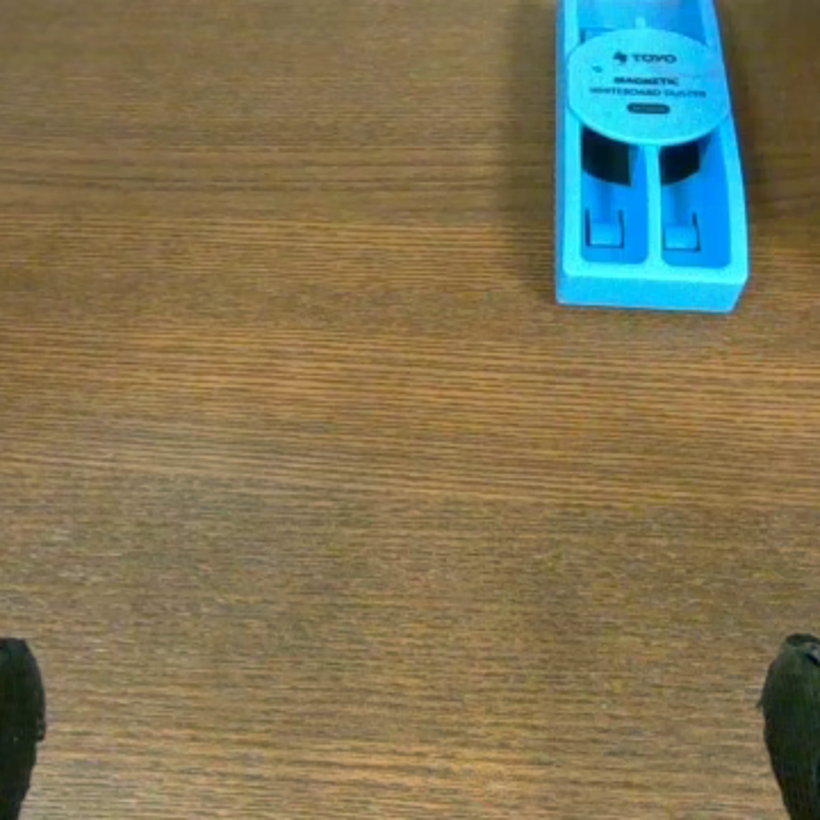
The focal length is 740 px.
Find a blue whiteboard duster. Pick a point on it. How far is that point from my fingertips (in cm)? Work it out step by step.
Where the fingertips would meet: pixel (404, 674), depth ≈ 9.5 cm
Blue whiteboard duster: pixel (650, 178), depth ≈ 22.1 cm
Forward = object depth − fingertip depth = 22.1 − 9.5 = 12.6 cm
Right of the fingertips ≈ 7.2 cm
Down from the fingertips ≈ -10.4 cm
Distance = √(forward² + right² + down²) = √(12.6² + 7.2² + (-10.4)²) = 17.9 cm
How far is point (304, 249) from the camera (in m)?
0.245
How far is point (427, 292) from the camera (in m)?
0.234
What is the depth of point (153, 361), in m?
0.227
